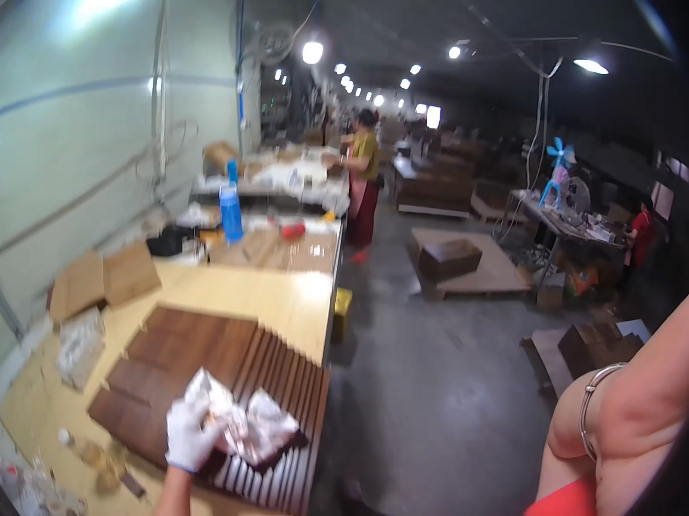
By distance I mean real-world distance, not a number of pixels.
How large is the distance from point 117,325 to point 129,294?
0.16 meters

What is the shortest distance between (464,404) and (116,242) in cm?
221.9

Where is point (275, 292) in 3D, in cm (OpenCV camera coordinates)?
(-25.0, 12.9, 94.3)

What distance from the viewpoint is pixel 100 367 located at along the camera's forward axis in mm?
500

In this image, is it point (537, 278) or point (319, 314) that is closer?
point (319, 314)

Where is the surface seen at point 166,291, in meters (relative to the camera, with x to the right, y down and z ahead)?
(-0.703, 0.139, 0.875)

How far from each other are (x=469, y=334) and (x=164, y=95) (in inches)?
112.90

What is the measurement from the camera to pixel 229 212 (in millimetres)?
1204

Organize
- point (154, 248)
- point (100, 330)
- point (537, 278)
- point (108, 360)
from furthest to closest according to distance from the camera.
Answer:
point (537, 278) → point (154, 248) → point (100, 330) → point (108, 360)

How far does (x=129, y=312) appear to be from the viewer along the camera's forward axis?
74.7 cm

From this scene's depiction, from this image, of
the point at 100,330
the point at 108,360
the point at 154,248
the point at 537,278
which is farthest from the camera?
the point at 537,278

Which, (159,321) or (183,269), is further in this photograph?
(183,269)

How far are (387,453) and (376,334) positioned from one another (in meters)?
0.91

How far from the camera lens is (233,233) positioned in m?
1.26

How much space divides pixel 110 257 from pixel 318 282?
102.5cm

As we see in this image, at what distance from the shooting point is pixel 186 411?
0.34 m

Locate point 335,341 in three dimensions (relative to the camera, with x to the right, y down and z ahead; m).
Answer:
(-0.053, 0.571, 1.740)

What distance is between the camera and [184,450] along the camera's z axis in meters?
0.28

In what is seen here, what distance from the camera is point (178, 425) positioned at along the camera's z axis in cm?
31.0

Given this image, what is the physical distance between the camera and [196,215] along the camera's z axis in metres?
1.35

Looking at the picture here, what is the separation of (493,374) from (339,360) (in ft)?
3.61

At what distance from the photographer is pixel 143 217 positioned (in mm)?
1358

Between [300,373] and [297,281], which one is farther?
[297,281]
